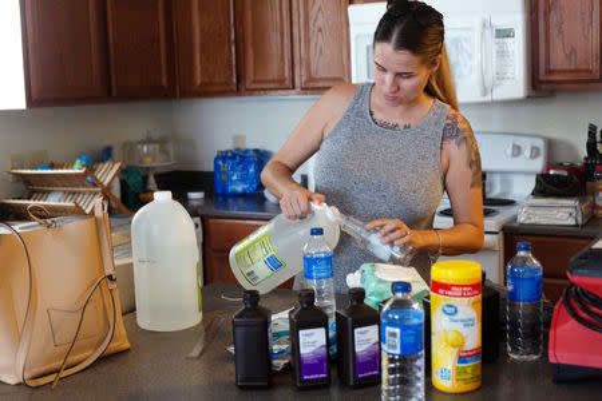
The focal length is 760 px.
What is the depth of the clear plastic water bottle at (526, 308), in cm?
139.9
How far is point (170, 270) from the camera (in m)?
1.673
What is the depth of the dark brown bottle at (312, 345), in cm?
129.3
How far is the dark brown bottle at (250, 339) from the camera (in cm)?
131.5
